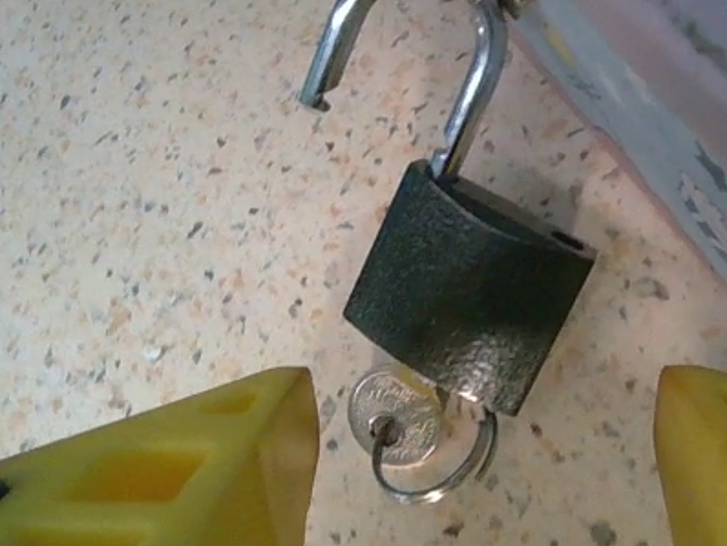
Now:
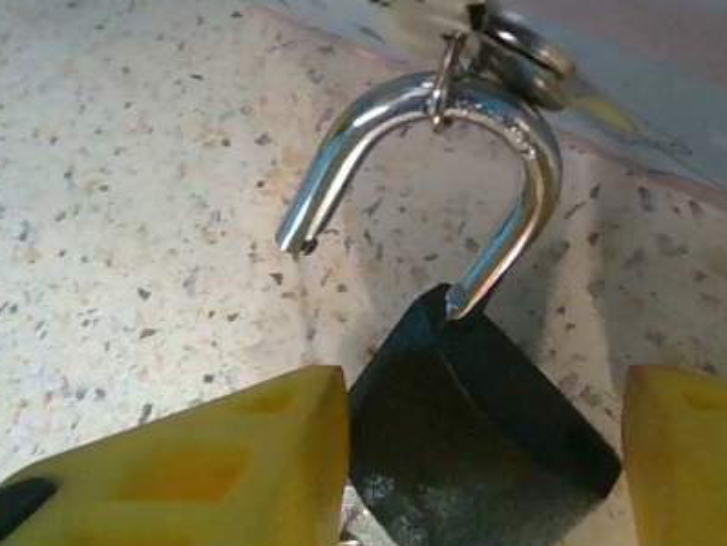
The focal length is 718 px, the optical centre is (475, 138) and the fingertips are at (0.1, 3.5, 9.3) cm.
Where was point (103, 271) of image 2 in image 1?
[194, 121]
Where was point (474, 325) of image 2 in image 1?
[455, 179]
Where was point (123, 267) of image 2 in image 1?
[210, 120]
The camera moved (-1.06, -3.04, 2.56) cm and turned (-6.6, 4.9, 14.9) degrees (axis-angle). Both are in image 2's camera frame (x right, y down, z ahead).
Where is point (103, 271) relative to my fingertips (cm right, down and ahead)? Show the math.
Match in image 1: (194, 121)
Lens distortion: small
With the camera's turn undone = (194, 121) rotated by (6.6, -4.9, -14.9) degrees = (114, 121)
Disparity in y = 121 − 271 = -150 px
Pixels from centre = 121 − 138 = -17 px
Depth = (focal length × move down − pixels from centre × move ahead) / disparity = (718 × (-3.04) − (-17) × 2.56) / (-150) = (-2182.72 − (-43.52)) / (-150) = -2139.2 / (-150) = 14.3 cm
Right of the camera = (x − centre x) × depth / focal length = (103 − 475) × 14.3 / 718 = -7.4 cm
Down from the camera = (y − centre y) × depth / focal length = (271 − 138) × 14.3 / 718 = 2.6 cm
From the fingertips = (right, down, depth) − fingertips = (-7.4, 2.6, 14.3) − (0.1, 3.5, 9.3) = (-7.5, -0.9, 5.0) cm
Would closing now pinch that exact spot? no
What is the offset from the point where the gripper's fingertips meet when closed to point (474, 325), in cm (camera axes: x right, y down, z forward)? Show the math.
Match in image 1: (455, 179)
Lens distortion: small
With the camera's turn undone = (455, 179) rotated by (6.6, -4.9, -14.9) degrees = (394, 109)
Disparity in y = 109 − 325 = -216 px
Pixels from centre = 109 − 138 = -29 px
Depth = (focal length × move down − pixels from centre × move ahead) / disparity = (718 × (-3.04) − (-29) × 2.56) / (-216) = (-2182.72 − (-74.24)) / (-216) = -2108.48 / (-216) = 9.8 cm
Right of the camera = (x − centre x) × depth / focal length = (474 − 475) × 9.8 / 718 = 0.0 cm
Down from the camera = (y − centre y) × depth / focal length = (325 − 138) × 9.8 / 718 = 2.6 cm
From the fingertips = (right, down, depth) − fingertips = (0.0, 2.6, 9.8) − (0.1, 3.5, 9.3) = (-0.1, -0.9, 0.5) cm
Would closing now pinch that exact spot? maybe
